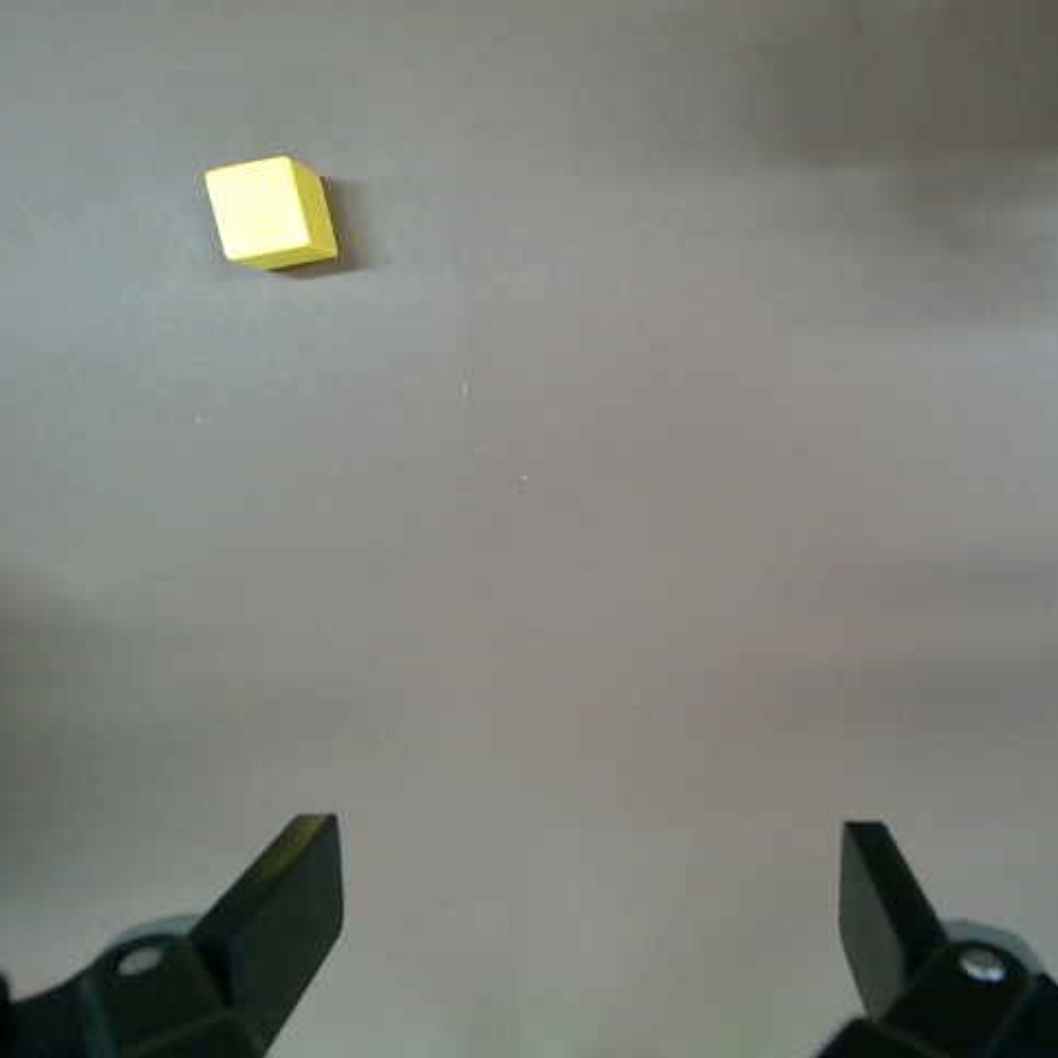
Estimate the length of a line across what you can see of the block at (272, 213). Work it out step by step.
Physical size: about 6.1 cm
Edge pixels: (217, 225), (325, 202)
Apparent size = sqrt((325 - 217)^2 + (225 - 202)^2) = 110 px
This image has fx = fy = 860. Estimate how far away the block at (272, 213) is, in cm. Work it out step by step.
Depth = focal length * physical size / apparent size = 860 * 6.1 / 110 = 47.7 cm
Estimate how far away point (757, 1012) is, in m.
0.639
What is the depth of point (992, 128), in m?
0.518
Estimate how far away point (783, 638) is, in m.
0.580
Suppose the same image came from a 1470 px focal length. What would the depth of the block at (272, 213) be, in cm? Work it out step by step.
Depth = focal length * physical size / apparent size = 1470 * 6.1 / 110 = 81.5 cm
